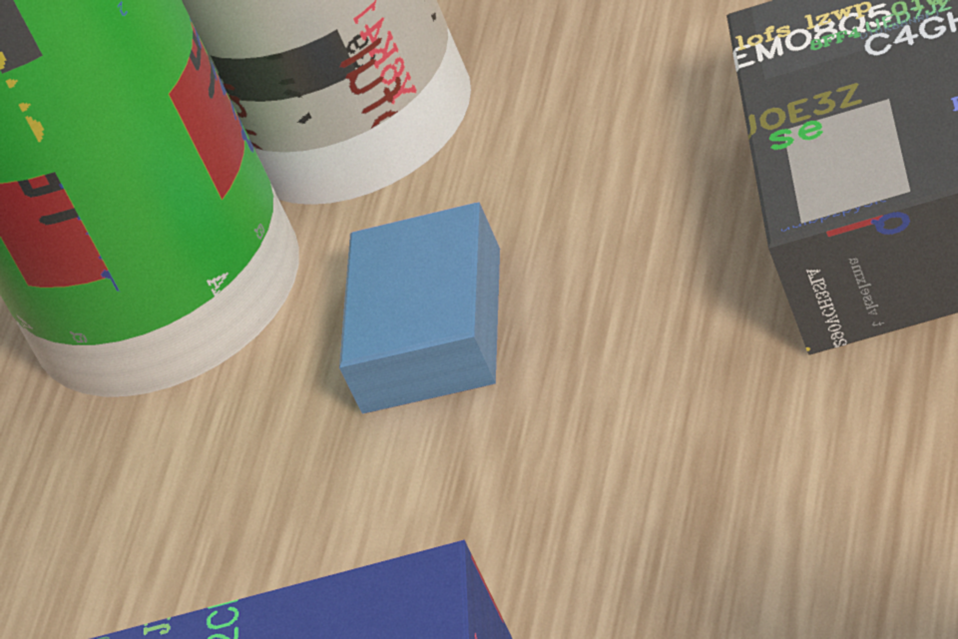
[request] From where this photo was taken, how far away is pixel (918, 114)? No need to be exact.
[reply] About 67 centimeters
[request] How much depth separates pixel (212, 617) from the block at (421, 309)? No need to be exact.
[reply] About 14 centimeters
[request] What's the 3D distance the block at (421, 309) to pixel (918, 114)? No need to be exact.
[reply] About 10 centimeters
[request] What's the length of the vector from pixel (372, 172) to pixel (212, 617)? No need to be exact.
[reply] About 21 centimeters
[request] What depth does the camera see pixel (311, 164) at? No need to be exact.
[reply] About 75 centimeters
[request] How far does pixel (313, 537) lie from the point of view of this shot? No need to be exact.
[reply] About 68 centimeters
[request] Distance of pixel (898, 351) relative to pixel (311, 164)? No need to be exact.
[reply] About 14 centimeters
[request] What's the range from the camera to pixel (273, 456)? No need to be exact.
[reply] About 70 centimeters
